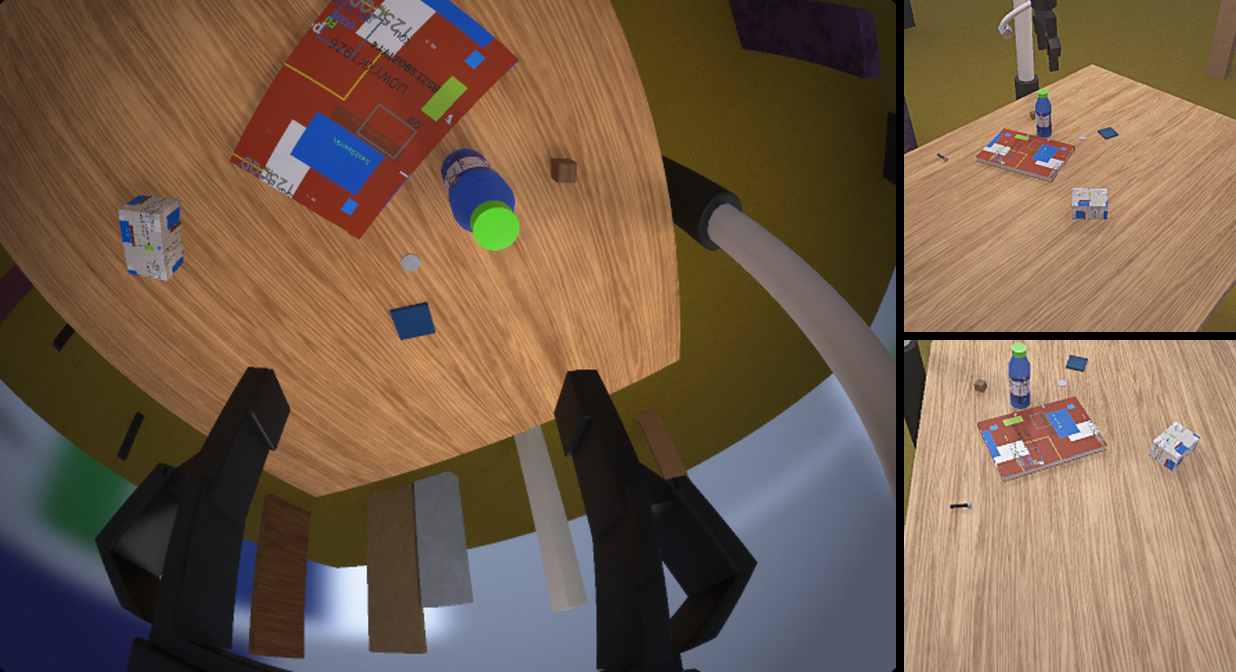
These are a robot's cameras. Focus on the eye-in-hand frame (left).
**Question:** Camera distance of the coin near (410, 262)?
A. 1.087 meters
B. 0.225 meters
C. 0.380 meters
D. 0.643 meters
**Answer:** C.

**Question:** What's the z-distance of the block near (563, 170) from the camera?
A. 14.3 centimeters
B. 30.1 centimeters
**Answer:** B.

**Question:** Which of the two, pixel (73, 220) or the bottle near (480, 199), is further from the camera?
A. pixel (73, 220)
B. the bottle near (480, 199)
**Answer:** A.

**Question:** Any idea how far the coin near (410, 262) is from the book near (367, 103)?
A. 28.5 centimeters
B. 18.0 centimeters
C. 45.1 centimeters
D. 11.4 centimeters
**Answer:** B.

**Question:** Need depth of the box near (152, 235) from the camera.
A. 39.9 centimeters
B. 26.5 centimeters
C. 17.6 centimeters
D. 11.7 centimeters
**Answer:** B.

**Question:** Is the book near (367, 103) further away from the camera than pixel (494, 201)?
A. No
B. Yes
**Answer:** B.

